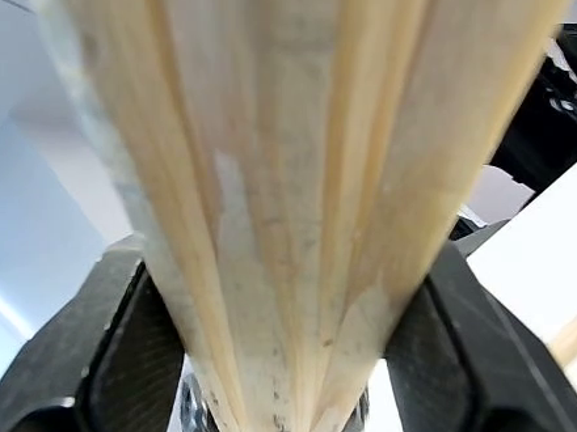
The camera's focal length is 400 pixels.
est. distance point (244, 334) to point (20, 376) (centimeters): 3.3
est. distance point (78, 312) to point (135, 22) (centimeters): 4.4
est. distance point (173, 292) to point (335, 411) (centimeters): 6.0
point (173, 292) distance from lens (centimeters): 6.5
